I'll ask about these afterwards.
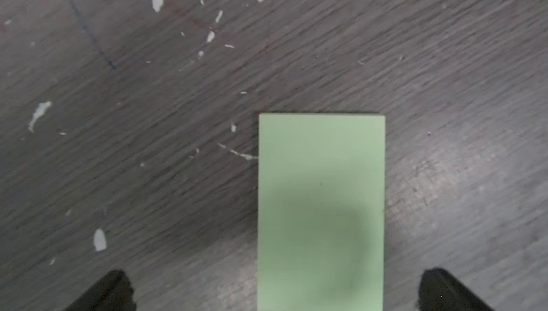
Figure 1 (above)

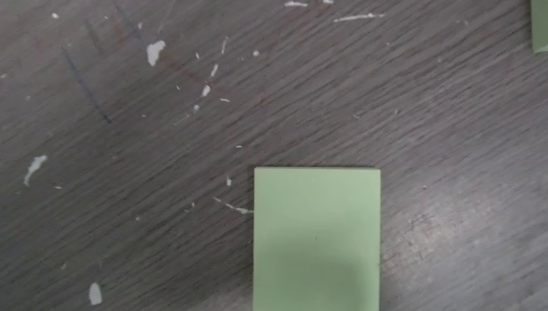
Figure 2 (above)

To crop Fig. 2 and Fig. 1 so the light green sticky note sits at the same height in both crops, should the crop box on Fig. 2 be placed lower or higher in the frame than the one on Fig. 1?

lower

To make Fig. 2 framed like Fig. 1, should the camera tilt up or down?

down

